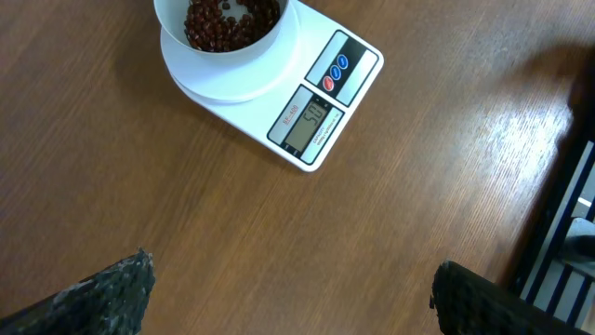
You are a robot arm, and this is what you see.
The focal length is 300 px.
Checking alignment with the scale at [285, 94]: does the arm go left or right?
Answer: Looks like left.
Checking alignment with the display at [314, 113]: does the arm go left or right?
Answer: Looks like right.
What's the forward offset of the display at [314, 113] from the fingertips along the tool axis?
Answer: I'd say 24 cm.
